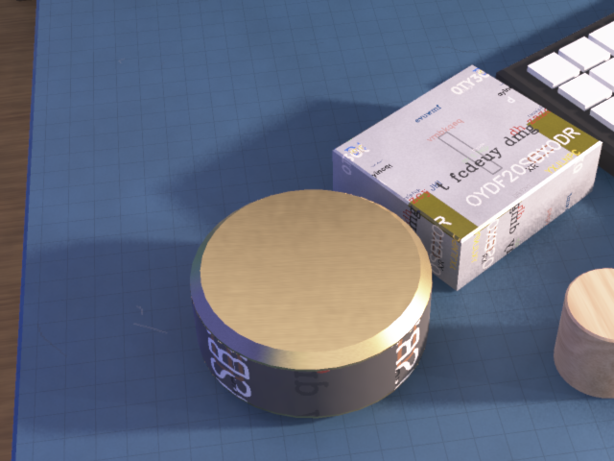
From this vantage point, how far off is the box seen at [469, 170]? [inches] 17.3 inches
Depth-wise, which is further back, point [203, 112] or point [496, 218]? point [203, 112]
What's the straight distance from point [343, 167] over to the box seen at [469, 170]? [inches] 1.9 inches
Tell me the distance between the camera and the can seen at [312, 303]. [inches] 15.2 inches
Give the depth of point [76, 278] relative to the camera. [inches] 17.5 inches
